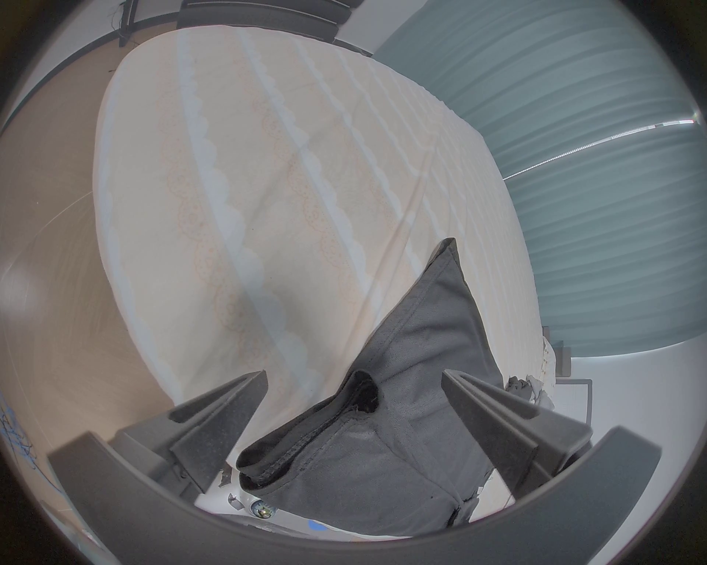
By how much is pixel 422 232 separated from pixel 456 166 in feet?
0.886

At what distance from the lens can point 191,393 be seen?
7.9cm

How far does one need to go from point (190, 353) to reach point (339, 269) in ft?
0.359

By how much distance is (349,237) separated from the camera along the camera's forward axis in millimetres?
149

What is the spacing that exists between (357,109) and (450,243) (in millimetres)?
208

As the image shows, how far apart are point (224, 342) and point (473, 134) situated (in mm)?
1105

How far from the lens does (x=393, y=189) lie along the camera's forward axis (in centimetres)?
19.3

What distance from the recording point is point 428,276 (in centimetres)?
19.3

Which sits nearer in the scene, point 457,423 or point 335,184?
point 335,184

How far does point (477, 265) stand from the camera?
0.290 metres

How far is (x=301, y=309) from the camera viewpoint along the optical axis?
119mm

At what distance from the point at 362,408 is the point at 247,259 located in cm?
12.2

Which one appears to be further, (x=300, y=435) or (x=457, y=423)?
(x=457, y=423)

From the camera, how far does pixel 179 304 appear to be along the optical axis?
8.1 centimetres

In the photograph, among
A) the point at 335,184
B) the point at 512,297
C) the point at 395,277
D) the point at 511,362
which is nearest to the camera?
the point at 335,184

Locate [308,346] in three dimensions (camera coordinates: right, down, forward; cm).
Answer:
(-2.8, 4.2, 11.8)

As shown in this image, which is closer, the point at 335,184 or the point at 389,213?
the point at 335,184

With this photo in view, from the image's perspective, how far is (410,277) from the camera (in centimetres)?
18.5

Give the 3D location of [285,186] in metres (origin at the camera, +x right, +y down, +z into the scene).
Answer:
(-0.047, -0.068, 0.123)

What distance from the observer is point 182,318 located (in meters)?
0.081

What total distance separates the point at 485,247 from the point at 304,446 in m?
0.416

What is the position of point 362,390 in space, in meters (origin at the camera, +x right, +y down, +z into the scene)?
(0.007, 0.074, 0.120)

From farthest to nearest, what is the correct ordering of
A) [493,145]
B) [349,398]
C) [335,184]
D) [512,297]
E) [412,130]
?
[493,145] → [512,297] → [412,130] → [335,184] → [349,398]
